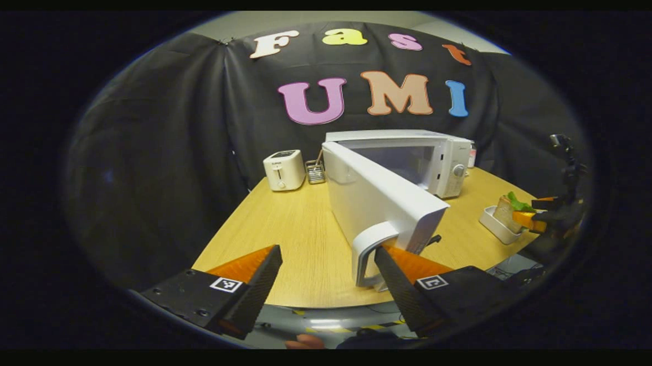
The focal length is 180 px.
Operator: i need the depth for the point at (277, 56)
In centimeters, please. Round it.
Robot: approx. 60 centimeters
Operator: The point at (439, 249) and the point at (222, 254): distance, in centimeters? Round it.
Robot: approx. 48 centimeters
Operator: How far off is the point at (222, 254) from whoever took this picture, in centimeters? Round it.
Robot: approx. 33 centimeters
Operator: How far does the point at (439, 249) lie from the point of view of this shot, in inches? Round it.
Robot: approx. 11 inches
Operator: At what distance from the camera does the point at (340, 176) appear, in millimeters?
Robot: approx. 296 millimeters
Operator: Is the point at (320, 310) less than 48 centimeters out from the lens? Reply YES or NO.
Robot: YES
